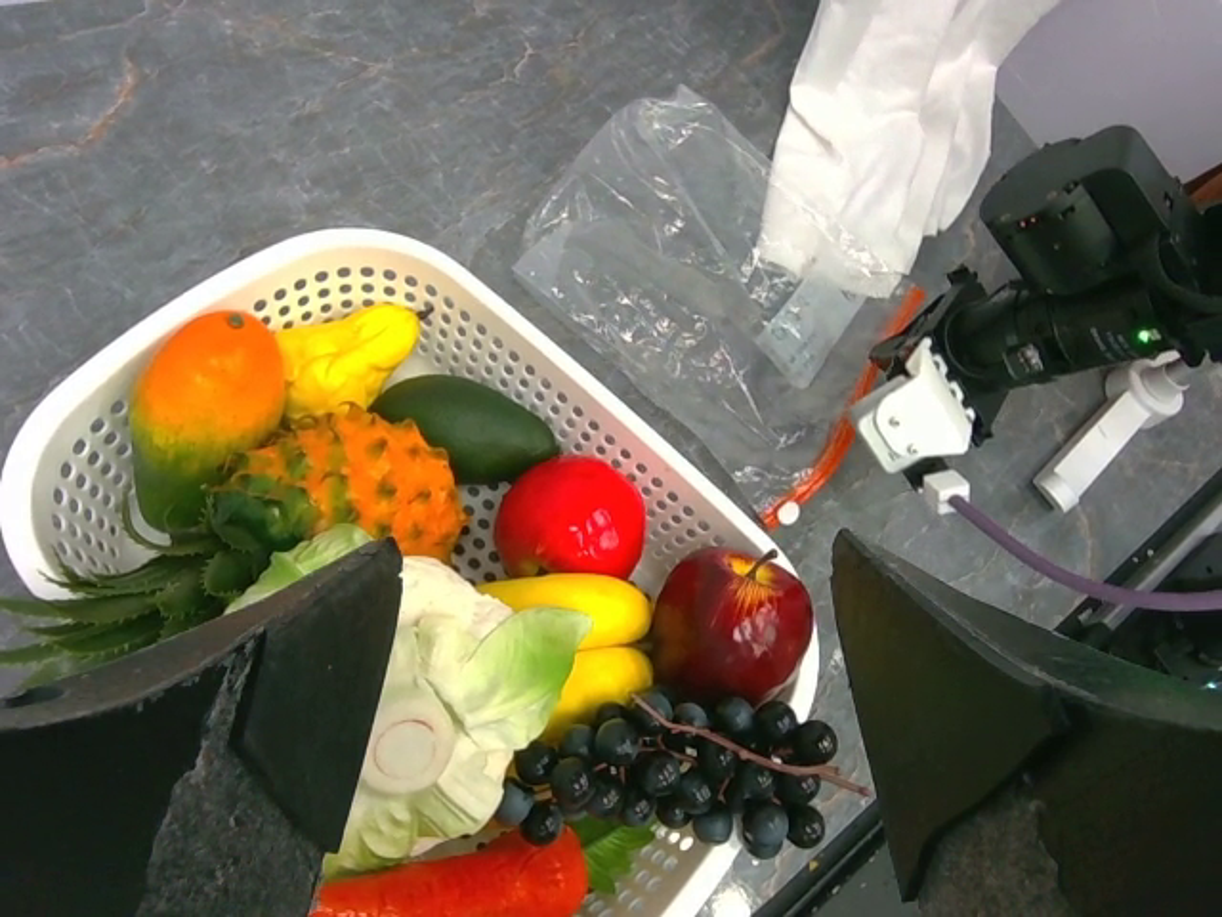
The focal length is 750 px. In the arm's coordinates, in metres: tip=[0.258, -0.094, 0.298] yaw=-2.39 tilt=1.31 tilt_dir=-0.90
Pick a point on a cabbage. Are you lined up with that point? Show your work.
Cabbage: at (478, 673)
Where the gripper would land if it went straight down: (509, 666)
Offset right in the picture: about -0.011 m
Offset up in the picture: about -0.003 m
Picture right, in the arm's axes = (cos(yaw), sin(yaw)) = (cos(-2.39), sin(-2.39)) = (-0.731, -0.683)
Picture up, in the arm's axes = (-sin(yaw), cos(yaw)) = (0.683, -0.731)
Move = offset right * picture right + offset up * picture up = -0.011 * (-0.731, -0.683) + (-0.003) * (0.683, -0.731) = (0.006, 0.010) m
New position = tip + move = (0.258, -0.094) + (0.006, 0.010) = (0.264, -0.084) m
Distance to move = sqrt(0.006^2 + 0.010^2) = 0.012 m
Lined up (within 0.02 m)? 0.012 < 0.02, so yes
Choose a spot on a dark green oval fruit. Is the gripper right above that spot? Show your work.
Dark green oval fruit: at (493, 440)
Where the gripper would land if it went straight down: (509, 666)
Offset right in the picture: about -0.002 m
Offset up in the picture: about 0.131 m
Picture right, in the arm's axes = (cos(yaw), sin(yaw)) = (cos(-2.39), sin(-2.39)) = (-0.731, -0.683)
Picture up, in the arm's axes = (-sin(yaw), cos(yaw)) = (0.683, -0.731)
Move = offset right * picture right + offset up * picture up = -0.002 * (-0.731, -0.683) + 0.131 * (0.683, -0.731) = (0.091, -0.094) m
New position = tip + move = (0.258, -0.094) + (0.091, -0.094) = (0.349, -0.188) m
Distance to move = sqrt(0.091^2 + (-0.094)^2) = 0.131 m
Lined up (within 0.02 m)? 0.131 >= 0.02, so no
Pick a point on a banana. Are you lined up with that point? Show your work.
Banana: at (617, 606)
Where the gripper would land if it went straight down: (509, 666)
Offset right in the picture: about 0.059 m
Offset up in the picture: about 0.039 m
Picture right, in the arm's axes = (cos(yaw), sin(yaw)) = (cos(-2.39), sin(-2.39)) = (-0.731, -0.683)
Picture up, in the arm's axes = (-sin(yaw), cos(yaw)) = (0.683, -0.731)
Move = offset right * picture right + offset up * picture up = 0.059 * (-0.731, -0.683) + 0.039 * (0.683, -0.731) = (-0.016, -0.069) m
New position = tip + move = (0.258, -0.094) + (-0.016, -0.069) = (0.242, -0.163) m
Distance to move = sqrt((-0.016)^2 + (-0.069)^2) = 0.071 m
Lined up (within 0.02 m)? 0.071 >= 0.02, so no
